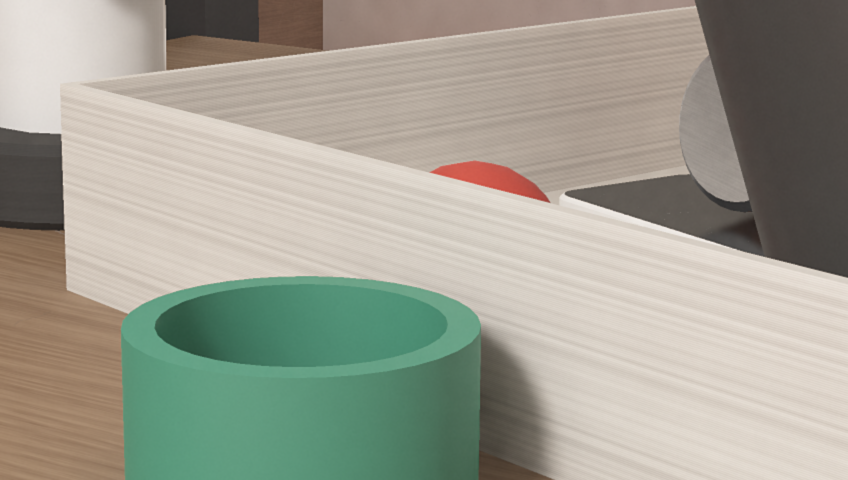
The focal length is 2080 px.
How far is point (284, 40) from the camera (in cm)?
401.9
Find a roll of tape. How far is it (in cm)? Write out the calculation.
Location: (301, 406)
Edge pixels: (122, 378), (479, 378)
Apparent size = 479 − 122 = 357 px
True size ≈ 9.1 cm
Depth = focal length × true size ÷ apparent size = 2080 × 9.1 ÷ 357 = 53.0 cm
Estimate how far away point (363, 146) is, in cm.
82.2
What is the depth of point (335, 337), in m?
0.58
